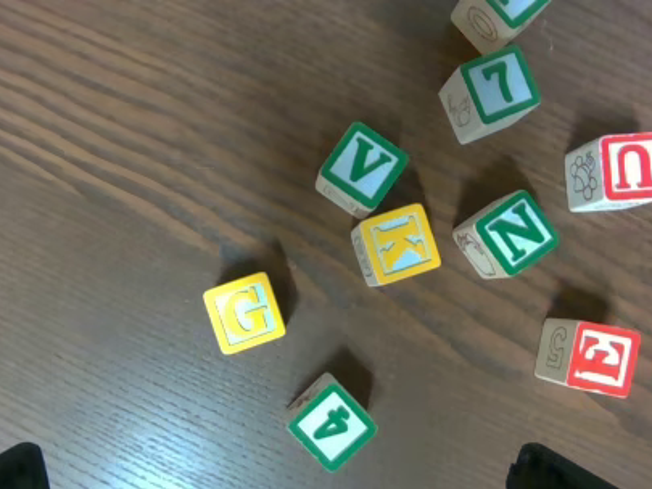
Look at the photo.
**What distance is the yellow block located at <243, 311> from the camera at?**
Somewhere near 23.3 cm.

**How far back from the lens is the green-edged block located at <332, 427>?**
It's roughly 23.2 cm from the lens.

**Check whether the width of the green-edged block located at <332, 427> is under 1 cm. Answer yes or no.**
No

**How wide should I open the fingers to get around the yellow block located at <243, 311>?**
I'd put it at 2.9 cm.

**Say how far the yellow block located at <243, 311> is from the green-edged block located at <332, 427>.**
About 6.5 cm, straight-line.

